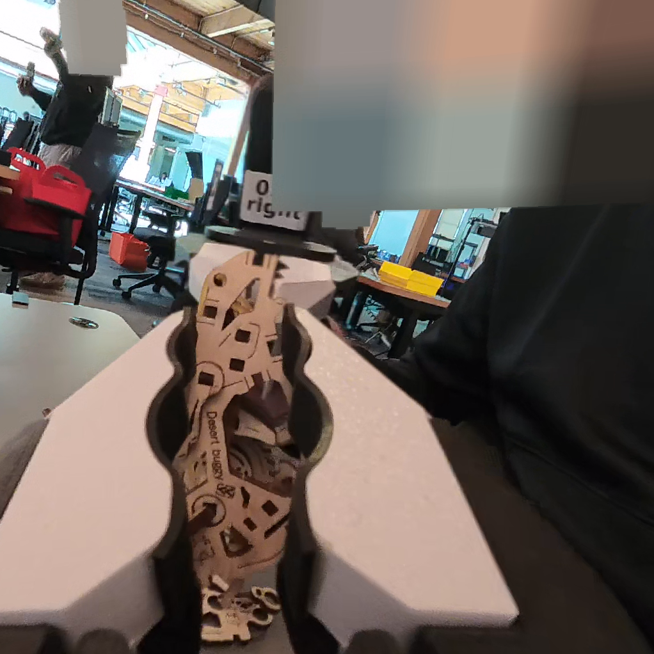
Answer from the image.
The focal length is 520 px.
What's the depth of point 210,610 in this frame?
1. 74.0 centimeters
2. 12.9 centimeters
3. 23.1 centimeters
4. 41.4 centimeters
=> 3
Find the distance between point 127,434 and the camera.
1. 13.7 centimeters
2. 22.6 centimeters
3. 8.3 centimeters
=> 3
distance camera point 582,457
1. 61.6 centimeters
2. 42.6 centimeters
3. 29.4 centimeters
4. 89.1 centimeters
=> 3
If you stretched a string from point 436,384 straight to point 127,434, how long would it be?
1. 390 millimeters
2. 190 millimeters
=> 1
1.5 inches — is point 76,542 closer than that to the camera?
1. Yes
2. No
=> 2
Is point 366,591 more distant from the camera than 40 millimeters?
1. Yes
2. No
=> 1
